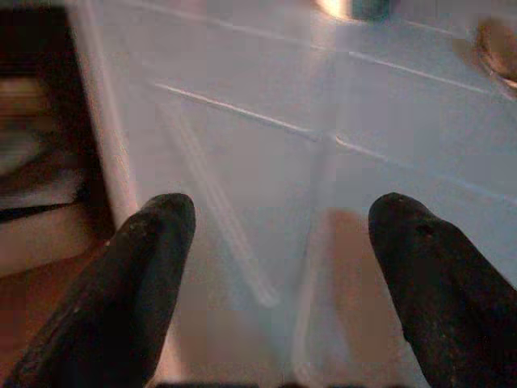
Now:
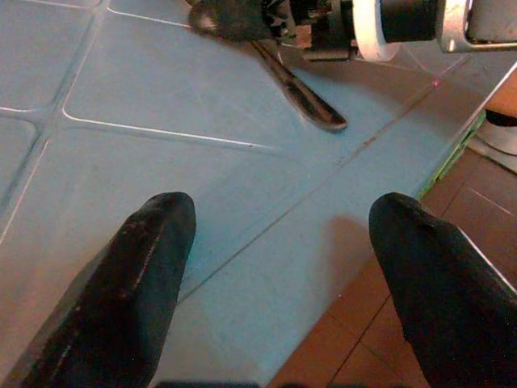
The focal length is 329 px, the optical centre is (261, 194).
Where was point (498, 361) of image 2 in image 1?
on the gripper
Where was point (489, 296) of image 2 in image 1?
on the gripper
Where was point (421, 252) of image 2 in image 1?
on the gripper
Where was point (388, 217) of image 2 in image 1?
on the gripper
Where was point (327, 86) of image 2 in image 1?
out of view
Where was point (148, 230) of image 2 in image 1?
on the gripper
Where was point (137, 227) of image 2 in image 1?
on the gripper
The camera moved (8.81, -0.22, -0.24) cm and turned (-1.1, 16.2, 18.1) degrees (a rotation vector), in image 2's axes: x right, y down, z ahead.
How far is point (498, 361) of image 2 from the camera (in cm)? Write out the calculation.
Same point in image 1: it moves with the camera, so can't triangulate
Depth ≈ 5.3 cm
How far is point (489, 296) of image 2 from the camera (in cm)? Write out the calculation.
Same point in image 1: it moves with the camera, so can't triangulate
Depth ≈ 5.8 cm
